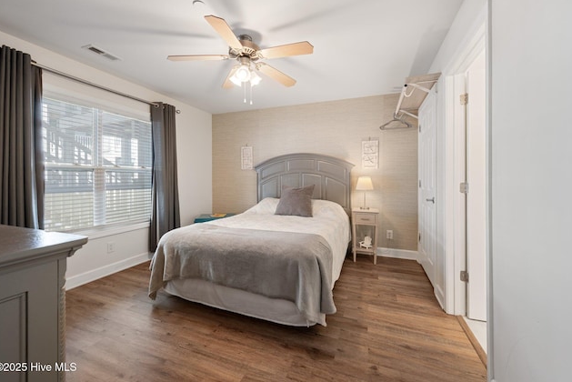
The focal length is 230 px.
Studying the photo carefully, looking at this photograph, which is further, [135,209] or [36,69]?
[135,209]

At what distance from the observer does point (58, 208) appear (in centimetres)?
245

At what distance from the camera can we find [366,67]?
105 inches

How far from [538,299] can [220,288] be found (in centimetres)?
191

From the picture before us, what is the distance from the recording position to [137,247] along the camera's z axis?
3.26 m

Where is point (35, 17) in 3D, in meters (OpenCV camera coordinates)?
(-2.00, -1.39, 1.84)

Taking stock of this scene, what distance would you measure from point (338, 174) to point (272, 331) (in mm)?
2463

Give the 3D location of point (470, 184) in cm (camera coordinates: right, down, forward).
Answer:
(148, -6, 187)

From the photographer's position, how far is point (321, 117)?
3825 millimetres

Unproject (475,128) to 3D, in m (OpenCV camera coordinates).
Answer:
(1.50, -0.50, 1.85)

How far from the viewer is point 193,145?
4132 mm

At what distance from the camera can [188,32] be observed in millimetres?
2036

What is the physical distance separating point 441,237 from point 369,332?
3.49ft

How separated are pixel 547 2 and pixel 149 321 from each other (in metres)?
2.90

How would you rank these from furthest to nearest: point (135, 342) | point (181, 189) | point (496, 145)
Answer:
point (181, 189)
point (135, 342)
point (496, 145)

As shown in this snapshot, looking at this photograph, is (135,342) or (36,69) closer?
(135,342)

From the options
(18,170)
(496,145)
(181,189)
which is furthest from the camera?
(181,189)

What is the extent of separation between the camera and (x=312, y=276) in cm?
168

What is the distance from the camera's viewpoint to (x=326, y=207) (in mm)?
3268

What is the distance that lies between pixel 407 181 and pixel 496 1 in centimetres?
248

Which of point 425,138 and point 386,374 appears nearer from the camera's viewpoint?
point 386,374

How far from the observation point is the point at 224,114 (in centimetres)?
450

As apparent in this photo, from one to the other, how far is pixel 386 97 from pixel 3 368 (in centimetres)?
408
